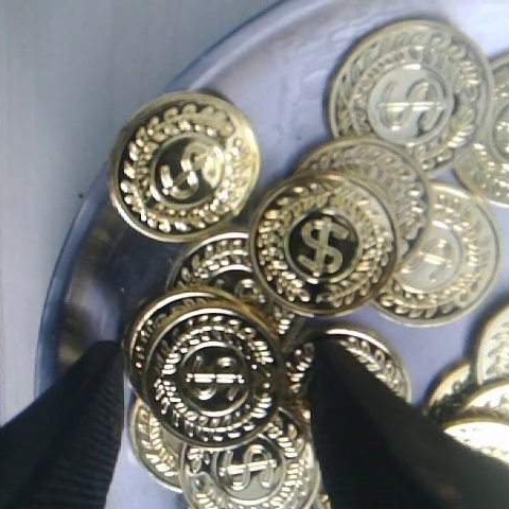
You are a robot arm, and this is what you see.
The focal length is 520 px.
What's the actual width across the gold coin seen at <185, 158>?
Answer:
1.3 in
